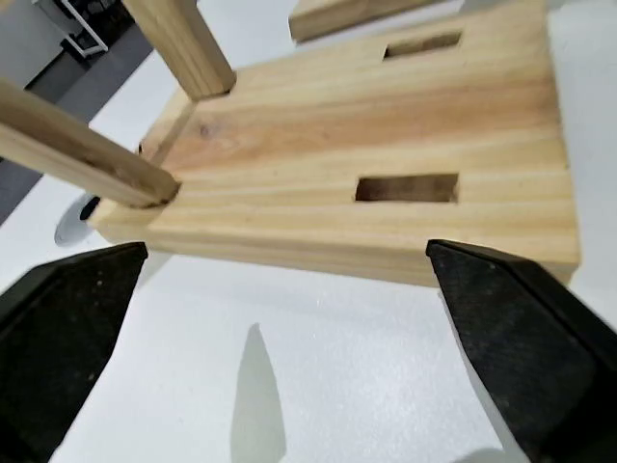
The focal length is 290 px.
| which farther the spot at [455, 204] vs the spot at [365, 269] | The spot at [365, 269]. |
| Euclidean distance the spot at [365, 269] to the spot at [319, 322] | 3.3cm. |
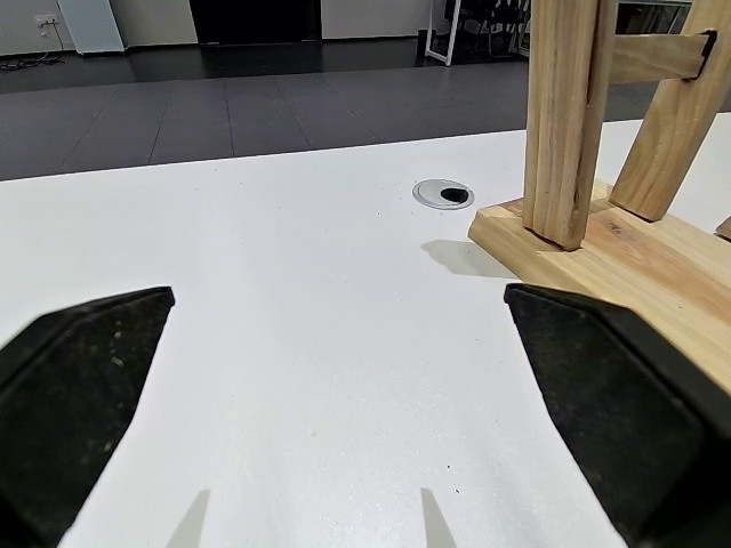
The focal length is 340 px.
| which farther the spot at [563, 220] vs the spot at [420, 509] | The spot at [563, 220]. |
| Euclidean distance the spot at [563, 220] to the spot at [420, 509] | 20.5cm. |
